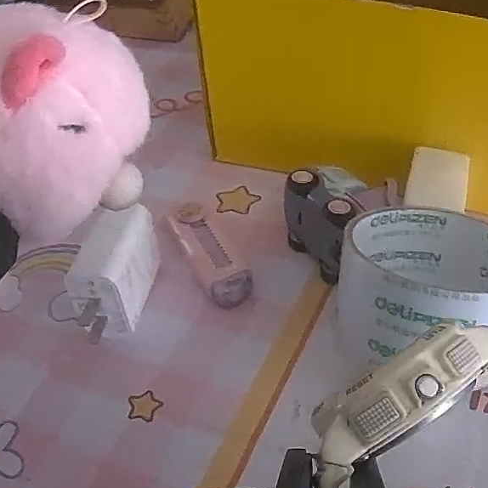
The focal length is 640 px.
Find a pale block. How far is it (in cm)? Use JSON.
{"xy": [435, 176], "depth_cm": 31.2}
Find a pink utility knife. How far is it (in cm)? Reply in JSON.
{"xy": [210, 261], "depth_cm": 30.8}
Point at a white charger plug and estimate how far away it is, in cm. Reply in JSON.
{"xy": [113, 280], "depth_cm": 26.5}
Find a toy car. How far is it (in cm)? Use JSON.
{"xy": [320, 206], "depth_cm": 29.8}
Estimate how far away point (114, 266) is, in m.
0.269
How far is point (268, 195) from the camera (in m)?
0.365
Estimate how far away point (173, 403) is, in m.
0.272
